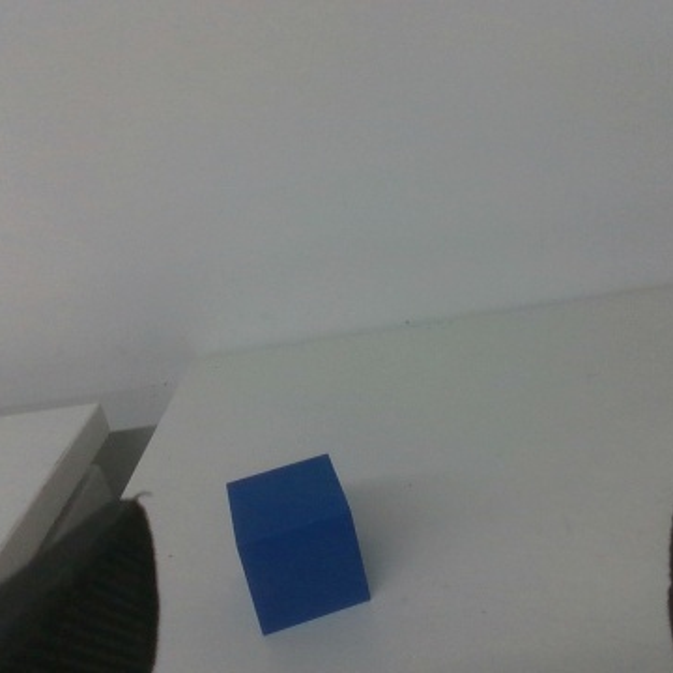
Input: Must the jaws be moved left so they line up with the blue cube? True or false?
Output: True.
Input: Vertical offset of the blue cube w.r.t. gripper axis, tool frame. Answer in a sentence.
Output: In tool coordinates, the vertical delta from the gripper's pointing axis to the blue cube is 14.4 cm down.
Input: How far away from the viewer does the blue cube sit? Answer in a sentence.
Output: The blue cube sits 35.9 cm from the camera.
